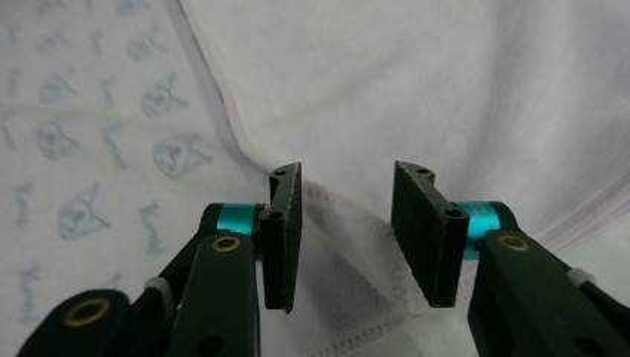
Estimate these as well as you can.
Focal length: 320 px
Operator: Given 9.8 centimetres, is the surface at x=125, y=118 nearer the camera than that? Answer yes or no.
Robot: No.
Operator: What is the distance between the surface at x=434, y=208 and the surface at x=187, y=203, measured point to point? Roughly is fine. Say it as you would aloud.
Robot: Eleven centimetres.
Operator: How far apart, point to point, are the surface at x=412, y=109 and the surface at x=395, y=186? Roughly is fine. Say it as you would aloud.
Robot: Six centimetres.
